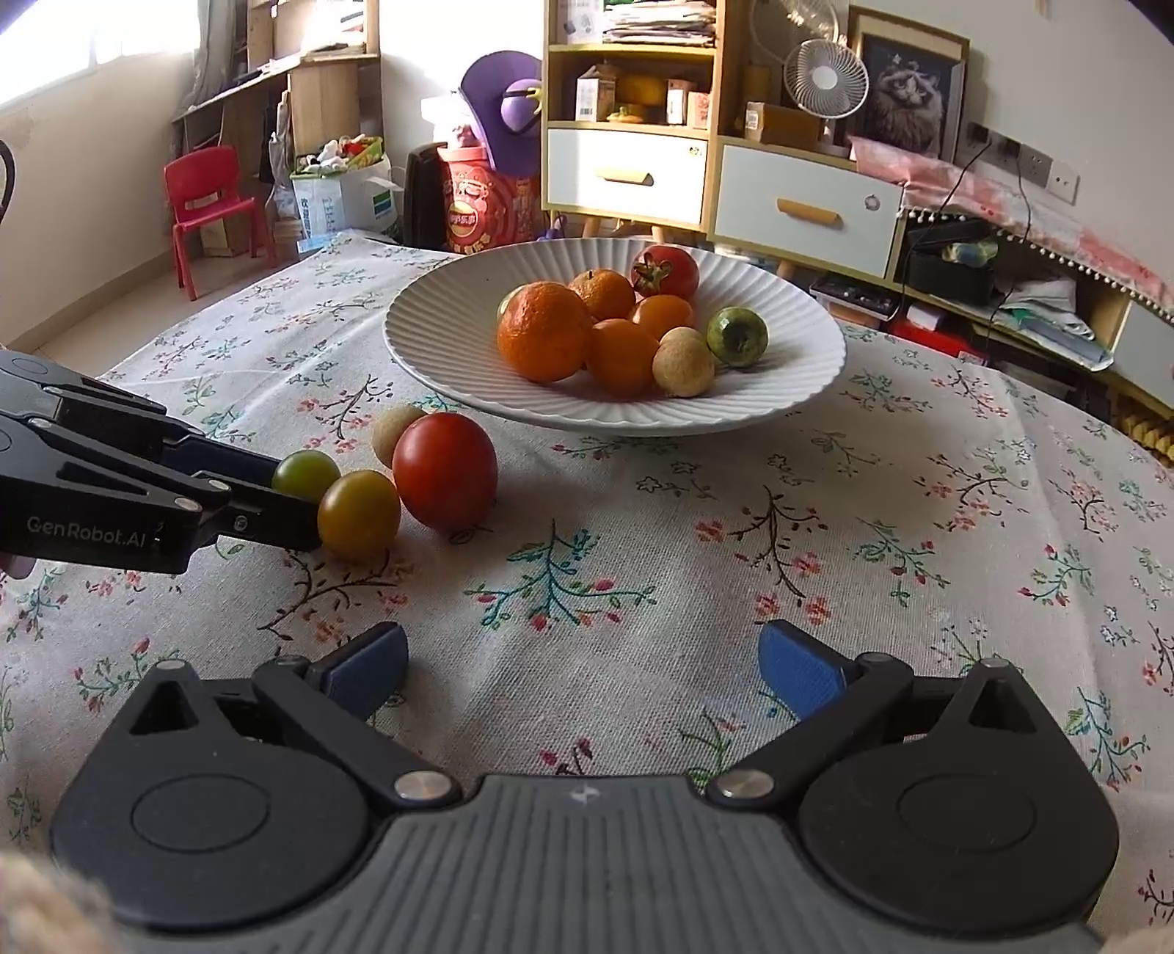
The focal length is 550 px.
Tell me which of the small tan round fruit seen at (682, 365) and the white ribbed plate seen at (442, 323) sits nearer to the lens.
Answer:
The small tan round fruit.
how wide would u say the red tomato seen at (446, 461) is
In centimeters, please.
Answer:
3.4 centimeters.
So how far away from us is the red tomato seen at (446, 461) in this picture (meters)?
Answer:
0.166 meters.
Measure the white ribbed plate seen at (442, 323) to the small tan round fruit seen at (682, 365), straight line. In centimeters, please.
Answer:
11.4 centimeters.
